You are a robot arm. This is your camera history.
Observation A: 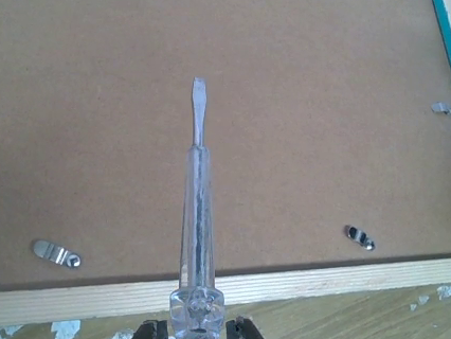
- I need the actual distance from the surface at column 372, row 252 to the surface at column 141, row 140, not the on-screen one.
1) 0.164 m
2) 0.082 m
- 1
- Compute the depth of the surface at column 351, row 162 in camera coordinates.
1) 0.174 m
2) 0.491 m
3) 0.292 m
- 3
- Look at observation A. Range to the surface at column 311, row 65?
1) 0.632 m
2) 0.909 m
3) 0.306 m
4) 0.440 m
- 3
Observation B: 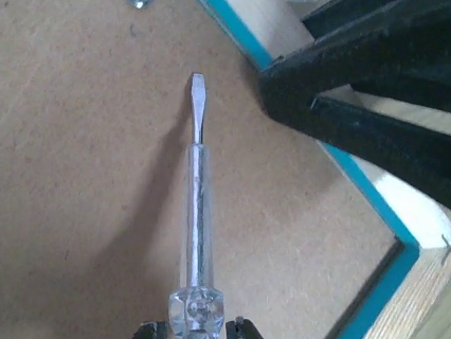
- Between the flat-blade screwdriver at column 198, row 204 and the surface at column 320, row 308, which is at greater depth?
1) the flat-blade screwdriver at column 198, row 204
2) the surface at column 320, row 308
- 2
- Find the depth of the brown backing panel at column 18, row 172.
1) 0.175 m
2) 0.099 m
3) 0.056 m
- 2
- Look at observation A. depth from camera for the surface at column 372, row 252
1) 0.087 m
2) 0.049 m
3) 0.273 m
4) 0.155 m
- 3
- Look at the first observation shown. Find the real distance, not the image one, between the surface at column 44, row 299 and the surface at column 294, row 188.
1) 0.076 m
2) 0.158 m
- 2
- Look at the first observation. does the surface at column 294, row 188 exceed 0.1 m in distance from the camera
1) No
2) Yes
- 2
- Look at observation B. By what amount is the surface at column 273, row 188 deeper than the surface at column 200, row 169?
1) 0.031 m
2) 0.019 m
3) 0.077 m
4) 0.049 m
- 1
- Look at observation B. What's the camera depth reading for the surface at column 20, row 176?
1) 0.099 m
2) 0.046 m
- 1
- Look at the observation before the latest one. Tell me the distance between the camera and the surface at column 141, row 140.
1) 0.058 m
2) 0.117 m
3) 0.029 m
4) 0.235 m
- 4
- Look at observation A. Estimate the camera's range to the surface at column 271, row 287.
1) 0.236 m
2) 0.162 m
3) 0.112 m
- 1
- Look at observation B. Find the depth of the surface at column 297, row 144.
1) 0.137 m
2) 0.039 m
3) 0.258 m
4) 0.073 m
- 1
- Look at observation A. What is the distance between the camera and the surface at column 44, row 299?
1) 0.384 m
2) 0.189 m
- 2
